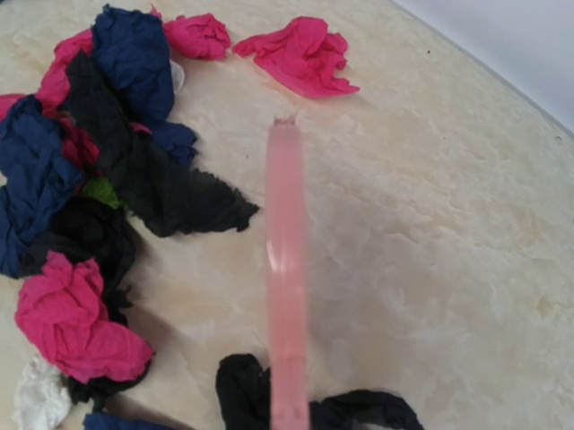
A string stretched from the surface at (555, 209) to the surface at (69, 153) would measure 410 mm.
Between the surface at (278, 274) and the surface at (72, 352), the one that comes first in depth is the surface at (278, 274).
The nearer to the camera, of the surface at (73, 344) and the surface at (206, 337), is the surface at (73, 344).
